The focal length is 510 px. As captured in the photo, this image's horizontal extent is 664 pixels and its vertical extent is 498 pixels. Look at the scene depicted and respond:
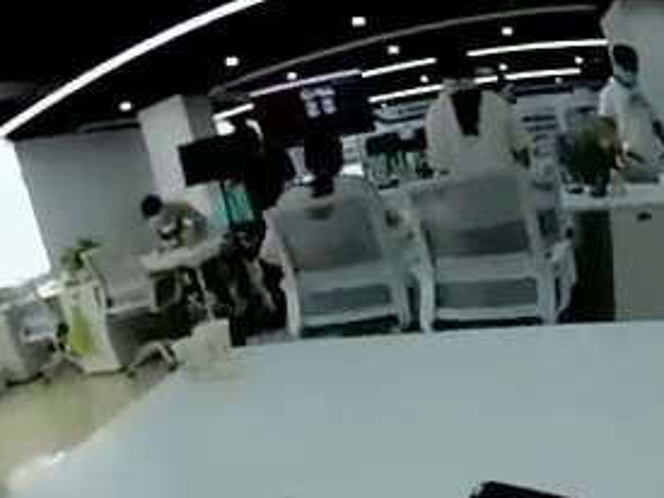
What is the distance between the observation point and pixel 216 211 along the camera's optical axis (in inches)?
170.33

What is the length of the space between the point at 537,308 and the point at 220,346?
3.746ft

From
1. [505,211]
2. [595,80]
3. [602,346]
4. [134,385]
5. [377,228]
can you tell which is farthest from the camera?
[595,80]

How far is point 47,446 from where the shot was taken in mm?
2490

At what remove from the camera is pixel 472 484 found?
46.6 centimetres

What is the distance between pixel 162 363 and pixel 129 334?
0.36 metres

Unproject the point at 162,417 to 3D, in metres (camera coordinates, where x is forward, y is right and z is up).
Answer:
(0.783, -0.280, -0.276)

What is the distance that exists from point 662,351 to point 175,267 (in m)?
3.31

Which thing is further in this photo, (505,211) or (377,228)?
(377,228)

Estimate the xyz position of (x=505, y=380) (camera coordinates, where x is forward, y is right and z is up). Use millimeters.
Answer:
(690, 255, -174)

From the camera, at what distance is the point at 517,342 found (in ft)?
2.68

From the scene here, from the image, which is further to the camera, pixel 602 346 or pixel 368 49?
pixel 368 49

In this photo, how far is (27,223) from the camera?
16.338ft

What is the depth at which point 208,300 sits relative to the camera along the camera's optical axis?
3.81m

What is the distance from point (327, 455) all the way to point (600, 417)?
34.4 cm

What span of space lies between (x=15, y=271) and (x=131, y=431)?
4990mm

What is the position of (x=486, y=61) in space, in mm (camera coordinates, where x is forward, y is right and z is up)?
(6232, 2067, 2532)

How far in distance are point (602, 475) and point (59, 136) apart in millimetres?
6455

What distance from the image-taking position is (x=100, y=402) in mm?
3038

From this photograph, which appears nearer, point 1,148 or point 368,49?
point 1,148

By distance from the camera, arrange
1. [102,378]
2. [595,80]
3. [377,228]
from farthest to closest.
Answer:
[595,80] > [102,378] > [377,228]

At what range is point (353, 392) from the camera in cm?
74.5

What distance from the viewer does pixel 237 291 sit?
4.20m
